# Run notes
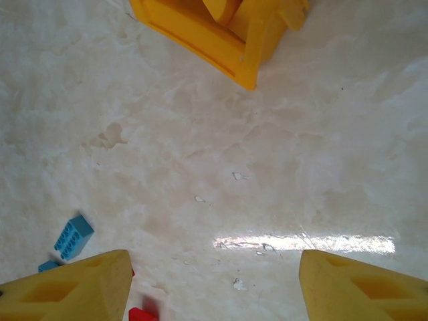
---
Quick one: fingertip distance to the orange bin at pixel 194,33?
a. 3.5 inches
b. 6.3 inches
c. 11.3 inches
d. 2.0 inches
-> b
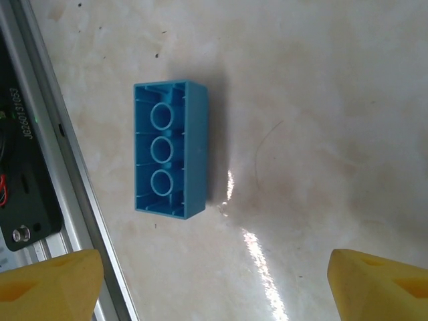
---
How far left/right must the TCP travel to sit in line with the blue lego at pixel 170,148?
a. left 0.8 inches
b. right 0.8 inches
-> a
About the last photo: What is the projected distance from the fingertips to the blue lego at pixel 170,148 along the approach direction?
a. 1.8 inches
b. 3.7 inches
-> a
